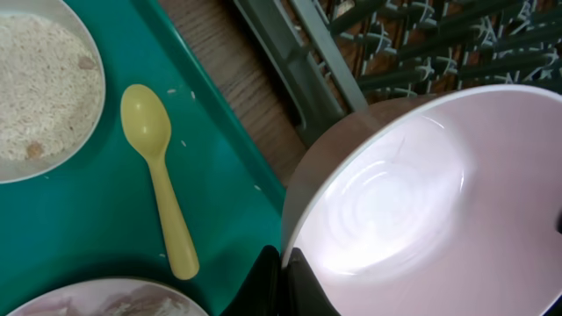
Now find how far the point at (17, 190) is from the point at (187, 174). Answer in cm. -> 11.8 cm
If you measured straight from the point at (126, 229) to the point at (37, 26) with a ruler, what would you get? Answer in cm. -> 15.2 cm
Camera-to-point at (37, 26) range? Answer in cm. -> 18.3 cm
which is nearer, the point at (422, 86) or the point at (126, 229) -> The point at (126, 229)
